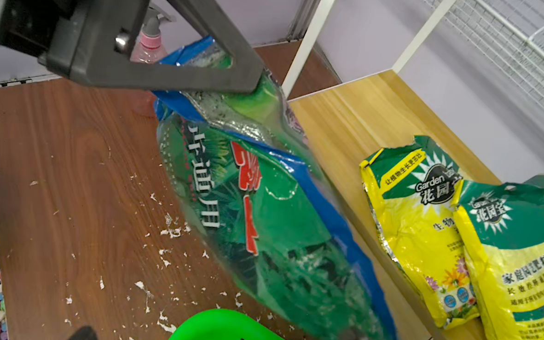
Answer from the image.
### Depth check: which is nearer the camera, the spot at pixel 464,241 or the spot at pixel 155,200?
the spot at pixel 464,241

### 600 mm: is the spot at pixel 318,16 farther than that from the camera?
no

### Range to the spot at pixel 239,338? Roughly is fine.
328 mm

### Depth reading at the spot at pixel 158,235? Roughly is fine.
427 mm

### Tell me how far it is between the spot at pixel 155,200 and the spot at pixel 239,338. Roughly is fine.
228 mm

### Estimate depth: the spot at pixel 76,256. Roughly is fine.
372 mm

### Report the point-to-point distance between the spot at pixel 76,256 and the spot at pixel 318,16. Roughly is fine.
387 mm

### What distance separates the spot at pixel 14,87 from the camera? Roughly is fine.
458 mm

